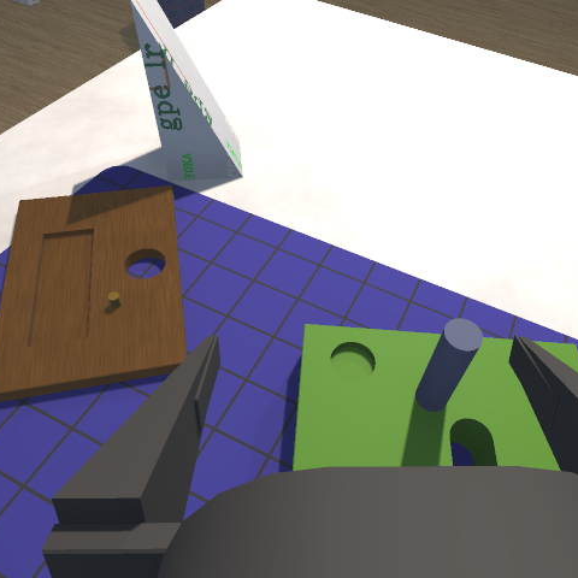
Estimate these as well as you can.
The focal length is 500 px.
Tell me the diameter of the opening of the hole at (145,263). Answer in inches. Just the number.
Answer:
1.0
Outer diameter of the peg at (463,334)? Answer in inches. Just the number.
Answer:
0.6
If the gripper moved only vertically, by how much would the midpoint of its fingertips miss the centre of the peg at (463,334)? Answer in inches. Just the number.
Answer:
2.3
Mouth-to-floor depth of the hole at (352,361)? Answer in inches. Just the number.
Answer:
0.2
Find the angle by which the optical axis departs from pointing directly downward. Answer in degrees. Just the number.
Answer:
39
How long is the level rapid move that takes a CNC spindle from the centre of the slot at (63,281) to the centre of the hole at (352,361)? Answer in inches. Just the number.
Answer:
7.4
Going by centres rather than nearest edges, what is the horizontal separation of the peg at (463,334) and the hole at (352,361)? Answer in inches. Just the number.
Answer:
1.7
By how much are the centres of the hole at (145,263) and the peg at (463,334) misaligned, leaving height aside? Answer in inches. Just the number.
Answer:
7.8
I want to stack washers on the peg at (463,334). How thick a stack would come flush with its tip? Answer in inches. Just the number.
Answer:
2.3
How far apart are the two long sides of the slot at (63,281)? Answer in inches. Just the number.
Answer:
1.3
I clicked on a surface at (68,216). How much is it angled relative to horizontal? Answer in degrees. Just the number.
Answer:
0
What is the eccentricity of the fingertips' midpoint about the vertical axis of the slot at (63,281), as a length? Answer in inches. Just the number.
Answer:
8.0
